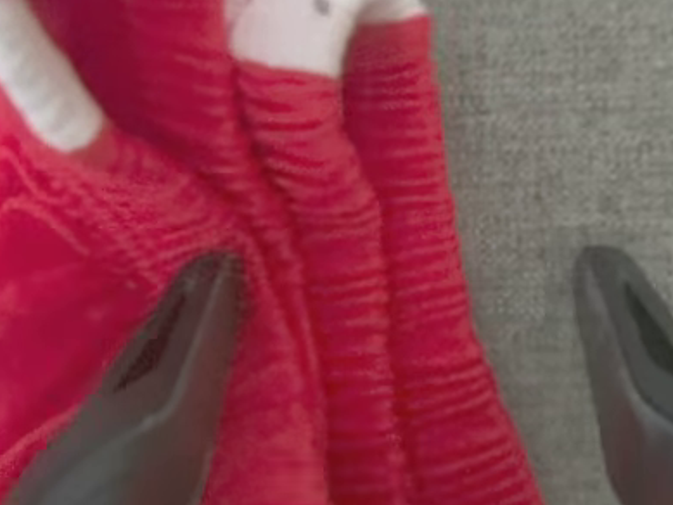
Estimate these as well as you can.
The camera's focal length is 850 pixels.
### distance from camera to the spot at pixel (419, 370) (millimetres)?
Approximately 105 mm

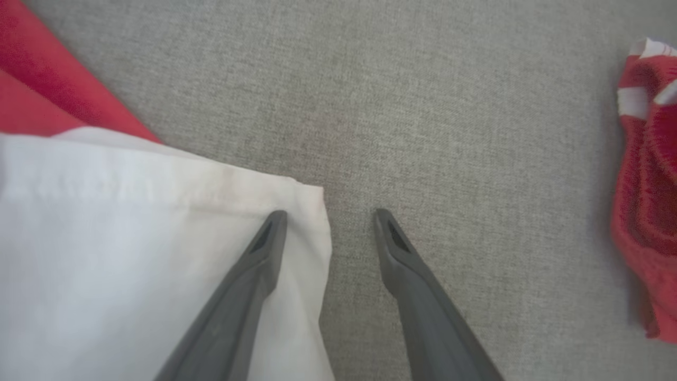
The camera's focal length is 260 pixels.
### distance from camera to the spot at pixel (246, 234) (millimetres)?
Approximately 98 mm

